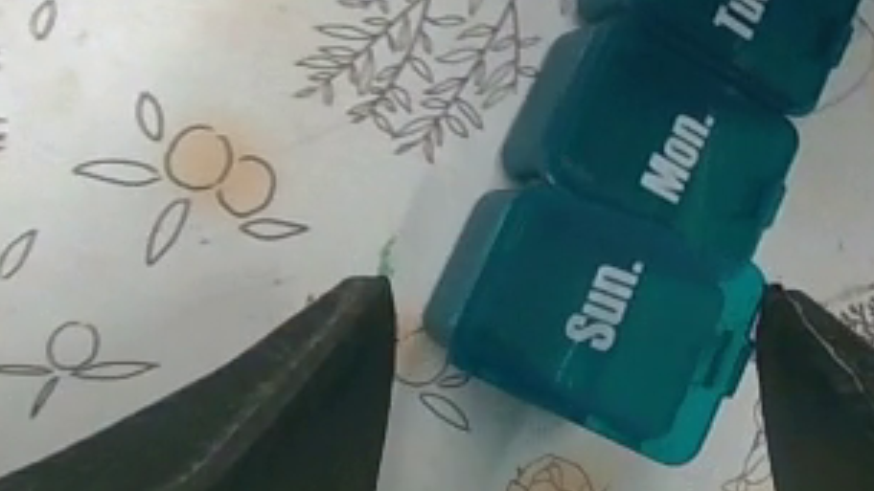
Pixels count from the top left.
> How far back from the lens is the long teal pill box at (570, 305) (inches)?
6.4 inches
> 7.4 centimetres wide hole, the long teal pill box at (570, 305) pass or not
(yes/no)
yes
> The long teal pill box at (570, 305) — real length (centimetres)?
4.9 centimetres
